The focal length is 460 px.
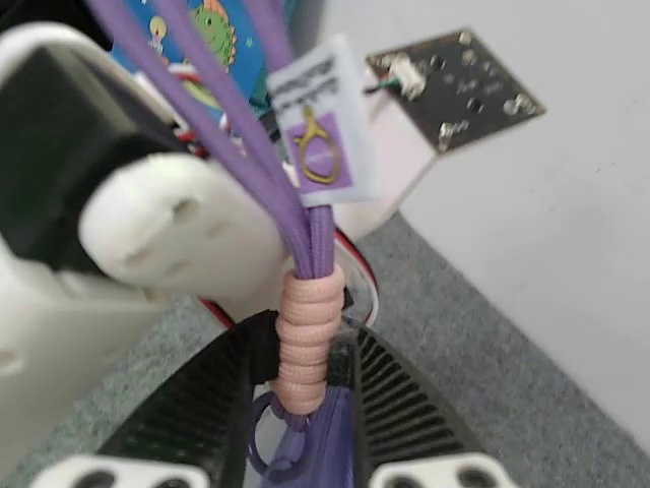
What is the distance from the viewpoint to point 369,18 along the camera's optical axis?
42.0 centimetres

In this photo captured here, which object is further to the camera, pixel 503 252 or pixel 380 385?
pixel 503 252

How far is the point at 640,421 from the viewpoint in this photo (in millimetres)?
407

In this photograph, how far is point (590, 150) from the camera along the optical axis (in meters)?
0.343

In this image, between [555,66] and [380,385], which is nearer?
[380,385]

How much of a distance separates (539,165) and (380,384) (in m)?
0.339

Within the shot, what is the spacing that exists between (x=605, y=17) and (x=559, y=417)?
0.315 metres

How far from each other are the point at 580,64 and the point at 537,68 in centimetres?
2.9

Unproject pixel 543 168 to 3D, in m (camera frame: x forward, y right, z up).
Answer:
(0.377, 0.182, 0.058)

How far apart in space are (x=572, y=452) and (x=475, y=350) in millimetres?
109

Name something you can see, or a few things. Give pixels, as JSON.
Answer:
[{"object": "white tag", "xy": [316, 117]}, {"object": "purple cord", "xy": [305, 218]}]

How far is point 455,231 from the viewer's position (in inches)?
18.43

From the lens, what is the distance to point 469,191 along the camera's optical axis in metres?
0.440

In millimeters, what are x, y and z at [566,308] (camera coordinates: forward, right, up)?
(425, 225, -63)

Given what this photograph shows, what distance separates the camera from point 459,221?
463 millimetres

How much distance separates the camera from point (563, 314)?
43.1 centimetres

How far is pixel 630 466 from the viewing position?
38.7 cm

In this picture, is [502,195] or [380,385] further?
[502,195]
